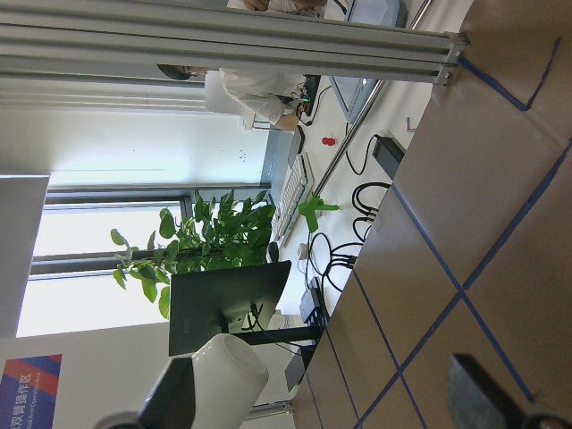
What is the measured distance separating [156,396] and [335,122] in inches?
41.94

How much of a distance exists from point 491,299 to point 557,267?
109 millimetres

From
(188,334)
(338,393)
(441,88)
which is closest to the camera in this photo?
(441,88)

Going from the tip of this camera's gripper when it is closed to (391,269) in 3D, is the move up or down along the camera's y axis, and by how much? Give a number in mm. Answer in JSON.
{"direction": "down", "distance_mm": 44}

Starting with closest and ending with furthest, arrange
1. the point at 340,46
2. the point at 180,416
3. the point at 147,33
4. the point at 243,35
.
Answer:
the point at 180,416, the point at 147,33, the point at 243,35, the point at 340,46

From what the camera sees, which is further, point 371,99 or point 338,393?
point 338,393

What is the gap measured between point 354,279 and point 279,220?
2.440ft

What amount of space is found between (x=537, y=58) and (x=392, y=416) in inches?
25.48

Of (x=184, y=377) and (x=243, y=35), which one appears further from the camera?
(x=243, y=35)

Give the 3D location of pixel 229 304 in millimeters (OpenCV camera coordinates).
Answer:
(-165, 252, 1168)

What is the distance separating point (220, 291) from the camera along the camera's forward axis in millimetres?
1109

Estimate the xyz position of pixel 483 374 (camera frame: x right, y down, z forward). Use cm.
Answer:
(6.0, 4.9, 12.8)

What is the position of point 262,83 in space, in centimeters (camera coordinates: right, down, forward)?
(-10.0, -51.1, 162.0)

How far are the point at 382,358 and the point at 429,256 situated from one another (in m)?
0.27

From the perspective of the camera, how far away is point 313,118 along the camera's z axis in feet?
4.21

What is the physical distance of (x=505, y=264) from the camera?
514mm

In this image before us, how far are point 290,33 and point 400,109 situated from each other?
42.0 cm

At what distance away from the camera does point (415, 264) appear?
693mm

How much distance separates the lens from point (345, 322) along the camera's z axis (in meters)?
0.96

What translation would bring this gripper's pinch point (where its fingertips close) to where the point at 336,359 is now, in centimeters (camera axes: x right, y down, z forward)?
(10.7, 29.8, 85.7)

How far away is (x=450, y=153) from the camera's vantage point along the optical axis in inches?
23.65

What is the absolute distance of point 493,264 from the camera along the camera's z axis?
20.96 inches

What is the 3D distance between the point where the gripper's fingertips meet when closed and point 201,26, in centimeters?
41.2

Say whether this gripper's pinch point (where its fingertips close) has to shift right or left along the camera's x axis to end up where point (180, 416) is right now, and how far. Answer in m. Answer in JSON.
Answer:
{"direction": "left", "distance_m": 0.045}

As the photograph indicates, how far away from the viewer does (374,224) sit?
32.19 inches

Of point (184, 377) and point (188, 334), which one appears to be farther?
point (188, 334)
